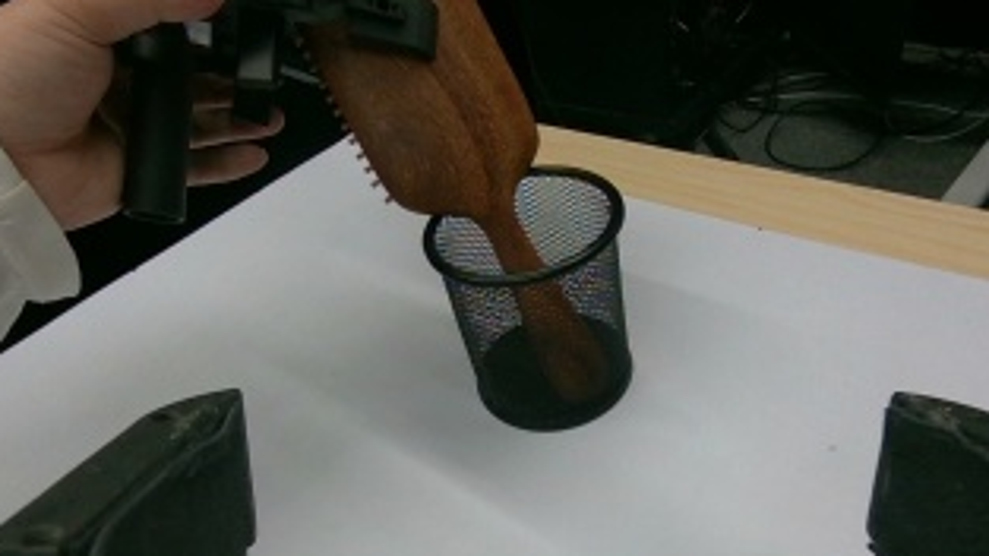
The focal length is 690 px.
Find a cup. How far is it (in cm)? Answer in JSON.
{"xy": [567, 200], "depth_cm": 32.9}
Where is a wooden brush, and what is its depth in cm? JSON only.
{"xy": [440, 121], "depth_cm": 30.3}
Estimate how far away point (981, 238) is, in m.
0.408
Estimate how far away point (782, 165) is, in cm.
160.6
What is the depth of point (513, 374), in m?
0.319
